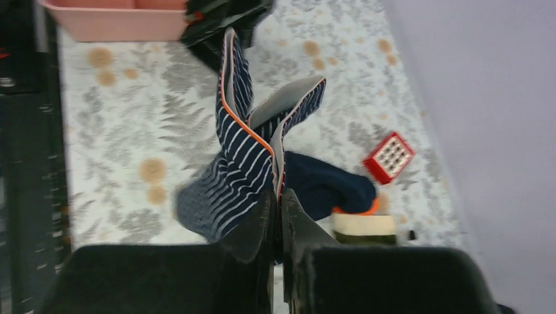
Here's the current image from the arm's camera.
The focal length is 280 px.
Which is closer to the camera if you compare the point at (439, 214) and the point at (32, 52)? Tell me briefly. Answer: It's the point at (32, 52).
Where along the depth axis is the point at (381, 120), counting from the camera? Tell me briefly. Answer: Its depth is about 61.9 centimeters.
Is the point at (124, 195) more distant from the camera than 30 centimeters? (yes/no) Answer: yes
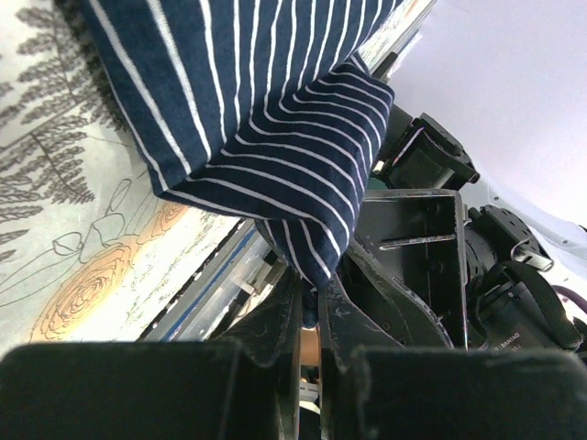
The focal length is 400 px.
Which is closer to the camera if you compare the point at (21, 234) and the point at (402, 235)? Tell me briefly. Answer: It's the point at (21, 234).
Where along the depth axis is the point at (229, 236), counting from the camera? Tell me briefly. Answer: Its depth is about 29.0 centimeters.
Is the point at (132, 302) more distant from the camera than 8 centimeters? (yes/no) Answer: yes
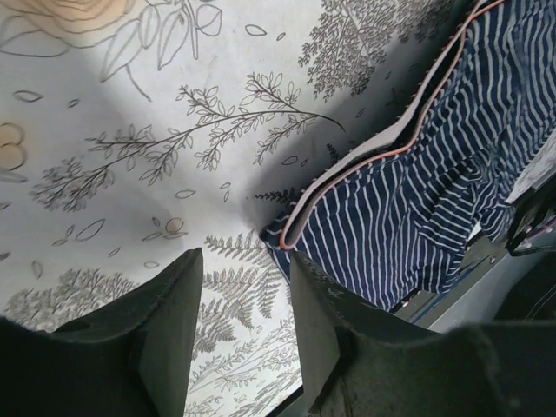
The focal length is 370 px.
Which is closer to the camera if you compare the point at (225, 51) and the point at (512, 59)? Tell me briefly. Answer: It's the point at (225, 51).
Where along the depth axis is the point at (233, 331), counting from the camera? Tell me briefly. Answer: Its depth is about 21.3 centimeters.
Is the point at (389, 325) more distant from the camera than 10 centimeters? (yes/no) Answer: no
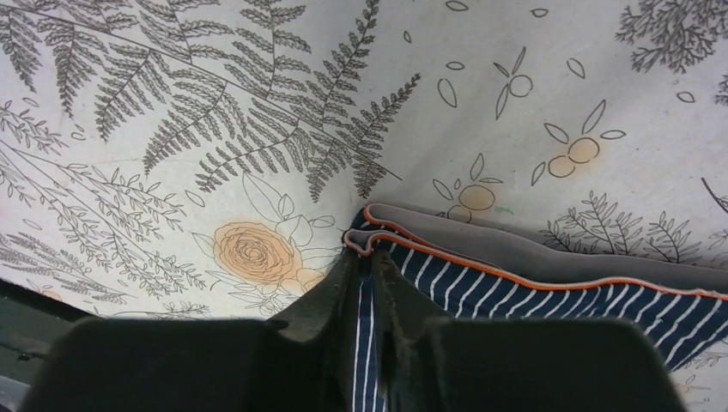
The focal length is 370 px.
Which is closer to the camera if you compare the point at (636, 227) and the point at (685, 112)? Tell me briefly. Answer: It's the point at (685, 112).
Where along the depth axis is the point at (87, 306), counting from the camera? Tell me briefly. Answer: Its depth is about 21.1 centimeters.
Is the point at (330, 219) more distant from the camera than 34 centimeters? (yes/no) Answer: no
